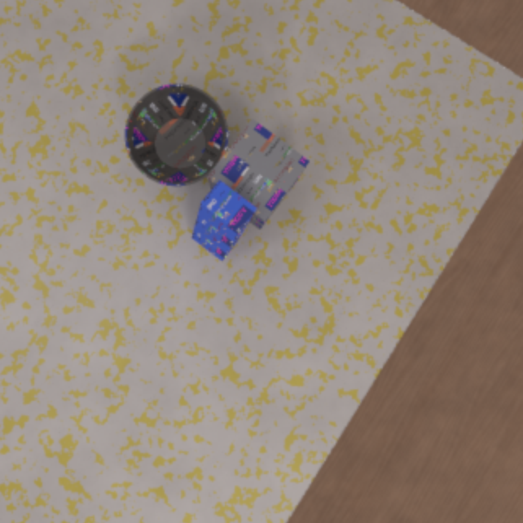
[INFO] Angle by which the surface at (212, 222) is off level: 78°
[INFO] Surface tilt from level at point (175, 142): 0°
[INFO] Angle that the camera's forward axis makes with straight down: 3°
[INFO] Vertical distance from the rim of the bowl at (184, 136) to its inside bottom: 5 centimeters
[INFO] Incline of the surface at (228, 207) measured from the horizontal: 12°
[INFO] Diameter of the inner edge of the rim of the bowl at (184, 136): 10 centimeters
